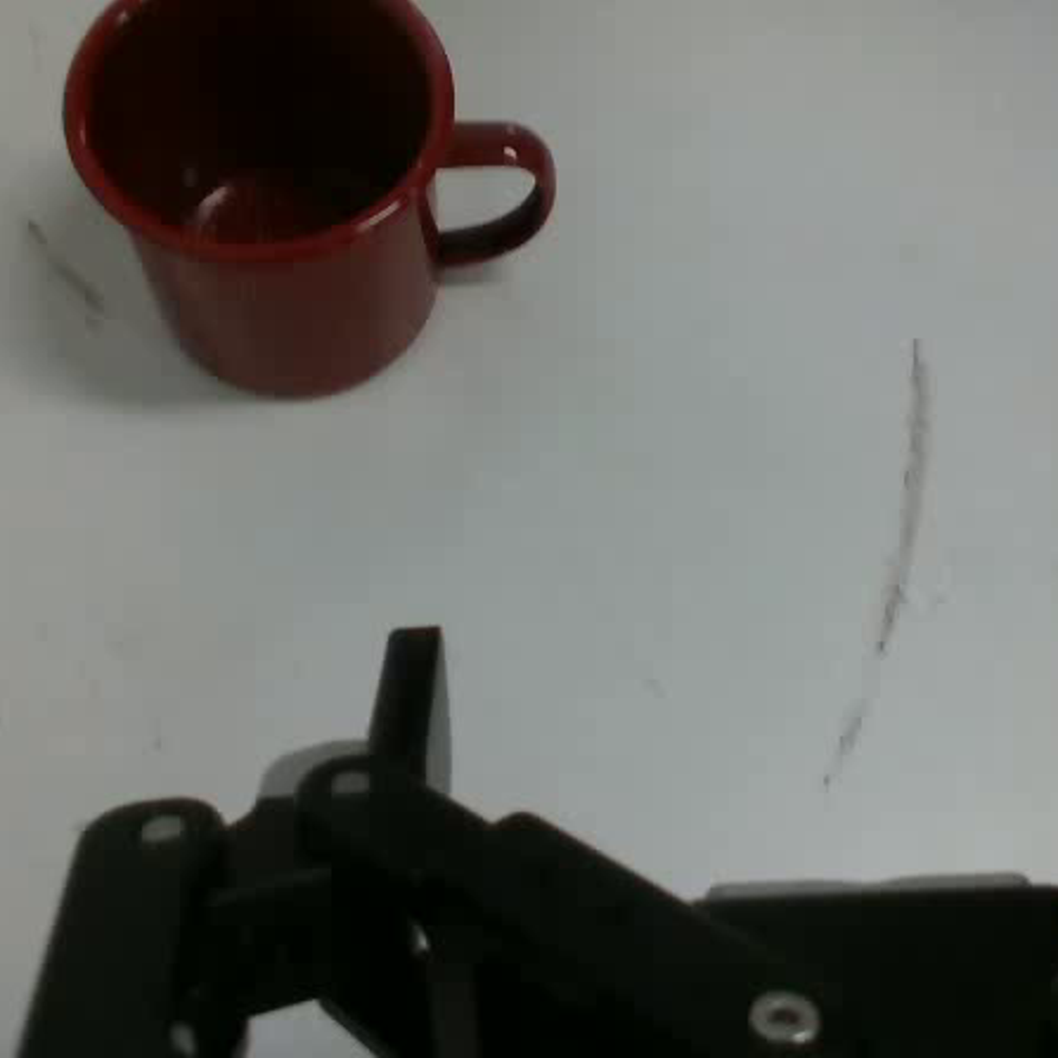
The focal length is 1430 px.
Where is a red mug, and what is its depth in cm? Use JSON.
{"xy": [263, 173], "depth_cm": 46.6}
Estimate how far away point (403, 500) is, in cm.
43.1
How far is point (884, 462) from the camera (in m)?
0.44
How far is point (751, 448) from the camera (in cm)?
44.3
